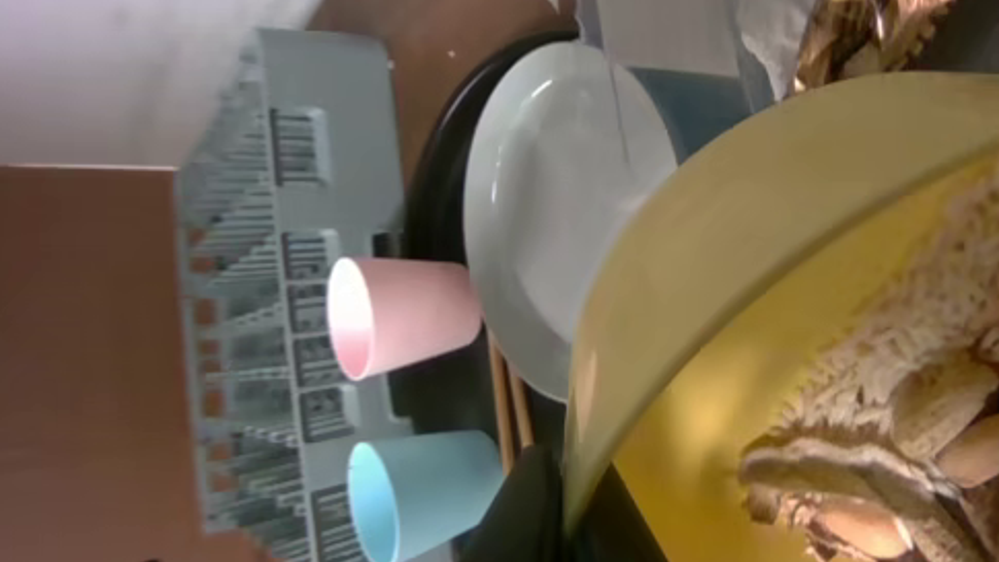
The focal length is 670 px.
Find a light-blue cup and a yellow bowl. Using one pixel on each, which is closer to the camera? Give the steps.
Light-blue cup: at (429, 476), depth ≈ 40.0 cm
Yellow bowl: at (789, 217), depth ≈ 7.2 cm
Comparison: 7.2 < 40.0
Closer to the camera: yellow bowl
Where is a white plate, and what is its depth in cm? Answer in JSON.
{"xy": [557, 186], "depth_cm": 38.1}
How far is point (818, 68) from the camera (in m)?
0.228
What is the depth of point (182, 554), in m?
1.002
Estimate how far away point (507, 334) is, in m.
0.406
